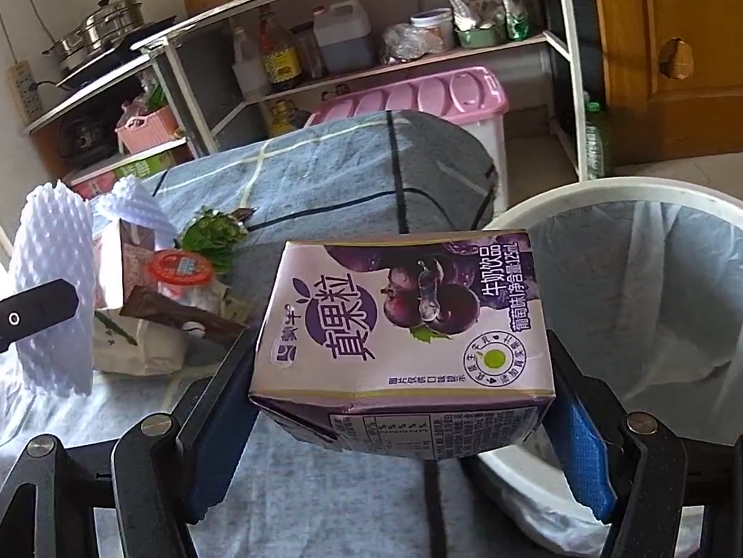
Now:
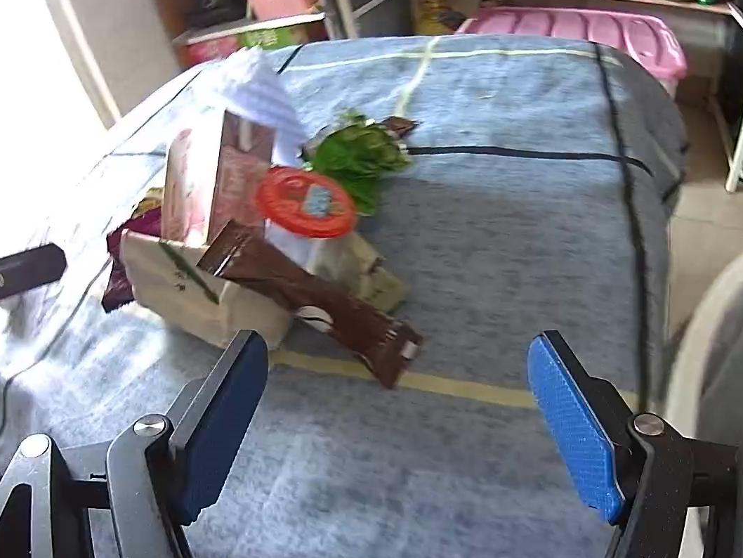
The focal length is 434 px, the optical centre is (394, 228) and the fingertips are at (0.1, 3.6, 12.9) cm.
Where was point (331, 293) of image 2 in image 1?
[203, 316]
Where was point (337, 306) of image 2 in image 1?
[207, 320]
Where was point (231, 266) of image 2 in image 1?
[140, 309]
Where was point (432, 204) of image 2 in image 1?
[266, 256]
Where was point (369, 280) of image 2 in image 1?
[225, 305]
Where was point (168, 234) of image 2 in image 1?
[97, 311]
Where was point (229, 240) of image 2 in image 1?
[137, 296]
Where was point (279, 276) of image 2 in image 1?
[171, 310]
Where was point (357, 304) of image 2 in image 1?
[218, 318]
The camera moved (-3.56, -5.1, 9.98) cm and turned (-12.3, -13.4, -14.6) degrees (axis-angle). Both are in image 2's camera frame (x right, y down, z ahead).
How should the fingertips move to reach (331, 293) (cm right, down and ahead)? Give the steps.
In image 1: (203, 316)
Lens distortion: large, but it mostly cancels out here
Without the rotation = (203, 316) rotated by (12.3, 13.4, 14.6) degrees = (312, 185)
Parallax in y = 185 - 293 = -108 px
Pixels from centre = 185 - 228 = -43 px
Depth = (focal length * move down - pixels from centre * move ahead) / parallax = (434 * (-5.1) - (-43) * 9.98) / (-108) = (-2213.4 - (-429.14)) / (-108) = -1784.26 / (-108) = 16.5 cm
Right of the camera = (x - centre x) * depth / focal length = (331 - 394) * 16.5 / 434 = -2.4 cm
Down from the camera = (y - centre y) * depth / focal length = (293 - 228) * 16.5 / 434 = 2.5 cm
Offset = (right, down, depth) - fingertips = (-2.4, 2.5, 16.5) - (0.1, 3.6, 12.9) = (-2.5, -1.1, 3.6) cm
Would closing now pinch that exact spot? no
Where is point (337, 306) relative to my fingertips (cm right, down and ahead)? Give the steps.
In image 1: (207, 320)
Lens distortion: large, but it mostly cancels out here
Without the rotation = (207, 320) rotated by (12.3, 13.4, 14.6) degrees = (315, 189)
Parallax in y = 189 - 306 = -117 px
Pixels from centre = 189 - 228 = -39 px
Depth = (focal length * move down - pixels from centre * move ahead) / parallax = (434 * (-5.1) - (-39) * 9.98) / (-117) = (-2213.4 - (-389.22)) / (-117) = -1824.18 / (-117) = 15.6 cm
Right of the camera = (x - centre x) * depth / focal length = (337 - 394) * 15.6 / 434 = -2.0 cm
Down from the camera = (y - centre y) * depth / focal length = (306 - 228) * 15.6 / 434 = 2.8 cm
Offset = (right, down, depth) - fingertips = (-2.0, 2.8, 15.6) - (0.1, 3.6, 12.9) = (-2.1, -0.8, 2.7) cm
Would closing now pinch that exact spot? no
